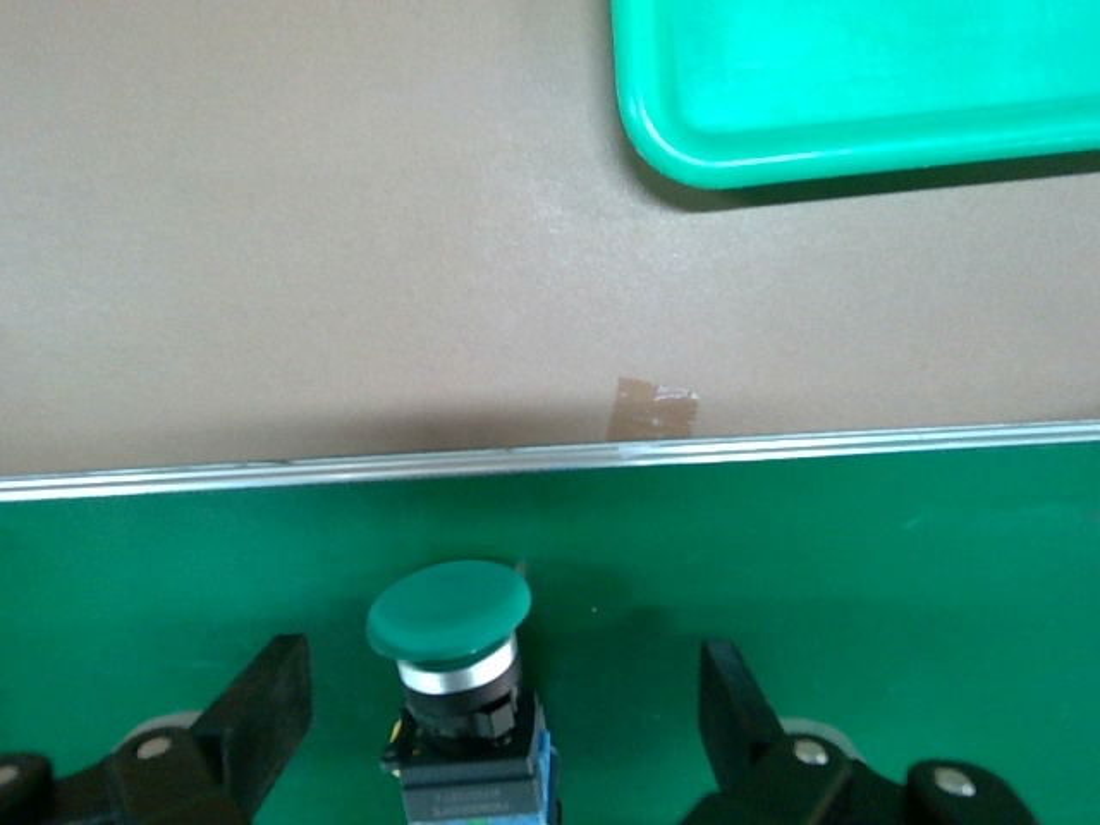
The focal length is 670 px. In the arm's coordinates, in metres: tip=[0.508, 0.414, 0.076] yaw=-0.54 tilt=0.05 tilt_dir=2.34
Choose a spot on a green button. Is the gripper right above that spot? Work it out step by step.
Green button: at (452, 669)
Spot straight below the gripper: (510, 657)
Offset right in the image ~ -0.012 m
Offset up in the image ~ 0.003 m
Image right, in the arm's axes = (cos(yaw), sin(yaw)) = (cos(-0.54), sin(-0.54)) = (0.858, -0.514)
Image up, in the arm's axes = (-sin(yaw), cos(yaw)) = (0.514, 0.858)
Move = offset right * image right + offset up * image up = -0.012 * (0.858, -0.514) + 0.003 * (0.514, 0.858) = (-0.009, 0.009) m
Target = tip + move = (0.508, 0.414) + (-0.009, 0.009) = (0.499, 0.423) m
Length of the move = sqrt((-0.009)**2 + 0.009**2) = 0.013 m
Lined up (within 0.02 m)? 0.013 < 0.02, so yes
